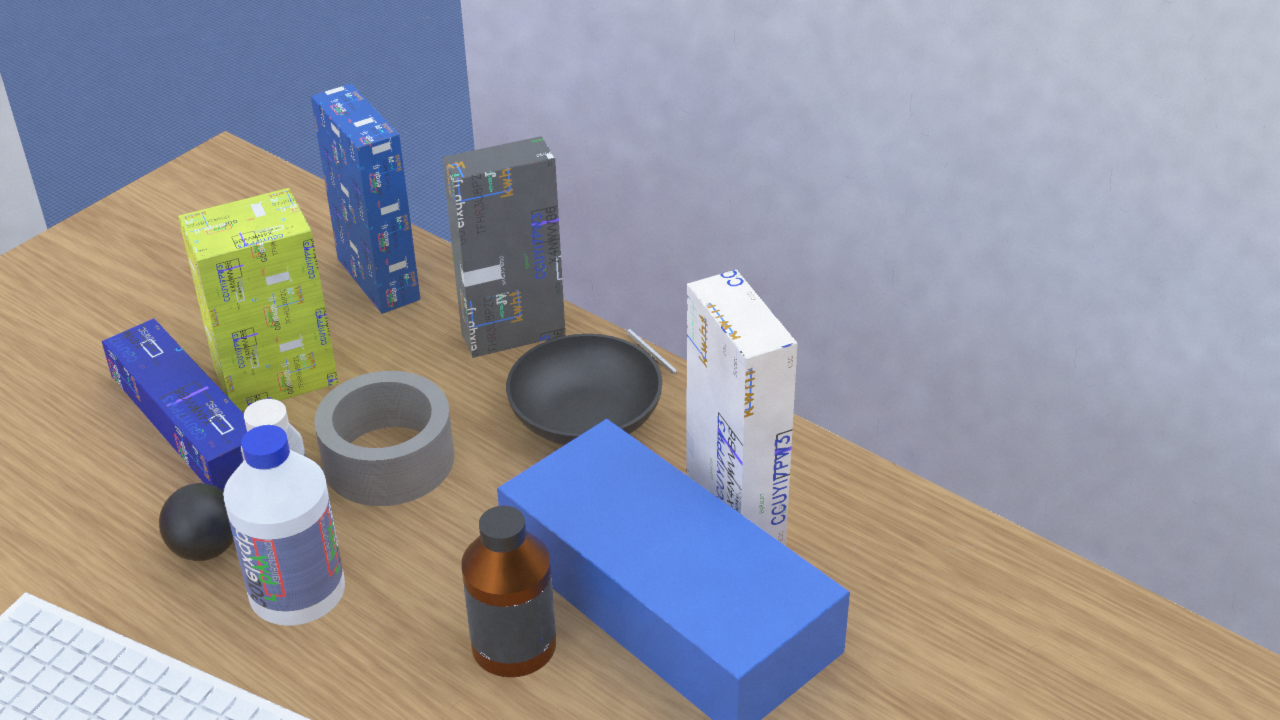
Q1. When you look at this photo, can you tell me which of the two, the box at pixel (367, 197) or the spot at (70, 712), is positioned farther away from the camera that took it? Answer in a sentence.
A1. Out of the box at pixel (367, 197) and the spot at (70, 712), the one further from the camera is the box at pixel (367, 197).

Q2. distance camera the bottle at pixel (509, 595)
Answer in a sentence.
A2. The camera sees the bottle at pixel (509, 595) at a depth of 1.09 metres.

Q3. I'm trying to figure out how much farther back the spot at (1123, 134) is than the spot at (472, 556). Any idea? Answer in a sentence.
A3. The depth of the spot at (1123, 134) exceeds that of the spot at (472, 556) by 0.33 metres.

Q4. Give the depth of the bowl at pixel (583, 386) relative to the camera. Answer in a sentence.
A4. Measured from the camera, the bowl at pixel (583, 386) is 1.36 metres away.

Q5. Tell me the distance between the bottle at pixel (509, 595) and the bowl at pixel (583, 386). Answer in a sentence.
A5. The bowl at pixel (583, 386) lies at a distance from the bottle at pixel (509, 595) of about 0.31 metres.

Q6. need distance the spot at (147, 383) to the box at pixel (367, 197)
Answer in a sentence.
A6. A string stretched from the spot at (147, 383) to the box at pixel (367, 197) would measure 0.23 metres.

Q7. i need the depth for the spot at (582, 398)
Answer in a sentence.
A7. Seen from the camera, the spot at (582, 398) lies at a depth of 1.35 metres.

